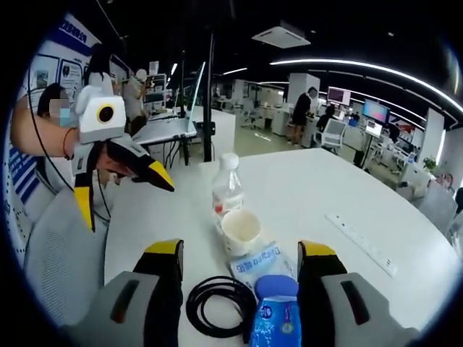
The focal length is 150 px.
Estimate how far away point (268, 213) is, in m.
0.392
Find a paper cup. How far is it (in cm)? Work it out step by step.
Location: (240, 224)
Endpoints: (222, 236), (260, 228)
Size in pixels = √((260 - 222)² + (236 - 228)²) = 39 px
Actual size ≈ 6.4 cm
Depth = focal length × actual size / size in pixels = 150 × 6.4 / 39 = 24.6 cm
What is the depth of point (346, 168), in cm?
70.8
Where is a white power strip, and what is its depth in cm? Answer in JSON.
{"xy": [346, 230], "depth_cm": 32.7}
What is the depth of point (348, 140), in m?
3.494
